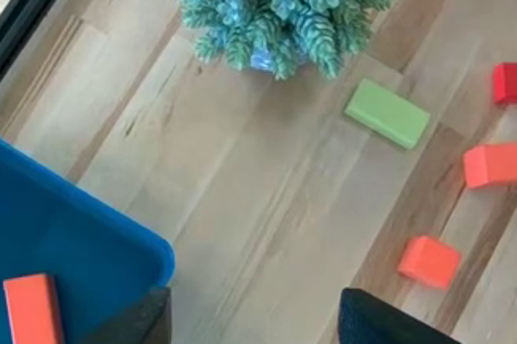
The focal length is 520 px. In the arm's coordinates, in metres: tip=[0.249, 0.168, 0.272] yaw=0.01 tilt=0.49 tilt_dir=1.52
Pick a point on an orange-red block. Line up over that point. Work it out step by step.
Orange-red block: pixel (32, 317)
Going straight down, the gripper lands at: (220, 304)
Offset right in the image ≈ -0.130 m
Offset up in the image ≈ -0.009 m
Image right, in the arm's axes = (cos(yaw), sin(yaw)) = (cos(0.01), sin(0.01)) = (1.000, 0.010)
Image up, in the arm's axes = (-sin(yaw), cos(yaw)) = (-0.010, 1.000)
Move = offset right · image right + offset up · image up = -0.130 · (1.000, 0.010) + (-0.009) · (-0.010, 1.000) = (-0.130, -0.010) m
Target = tip + move = (0.249, 0.168) + (-0.130, -0.010) = (0.119, 0.158) m
Length of the move = √((-0.130)² + (-0.010)²) = 0.130 m
Lined up before the move (within 0.02 m)? 0.130 ≥ 0.02, so no
